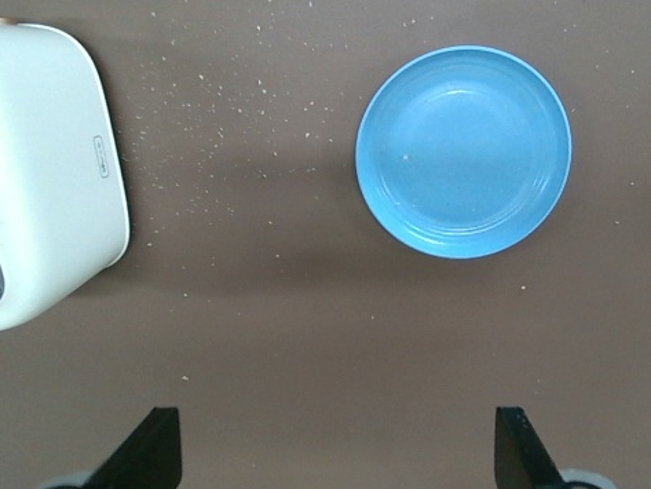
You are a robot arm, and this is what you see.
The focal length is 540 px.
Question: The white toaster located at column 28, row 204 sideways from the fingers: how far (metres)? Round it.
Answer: Left: 0.24m.

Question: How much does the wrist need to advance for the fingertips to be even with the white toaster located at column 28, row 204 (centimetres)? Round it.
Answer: About 22cm.

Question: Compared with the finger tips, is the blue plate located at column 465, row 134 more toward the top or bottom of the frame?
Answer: Top.

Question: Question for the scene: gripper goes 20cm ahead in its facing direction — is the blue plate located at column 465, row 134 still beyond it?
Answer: Yes.

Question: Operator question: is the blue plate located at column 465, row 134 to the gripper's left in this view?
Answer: No.

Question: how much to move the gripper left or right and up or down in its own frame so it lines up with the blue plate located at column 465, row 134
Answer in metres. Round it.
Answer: Right: 0.10m, up: 0.11m.

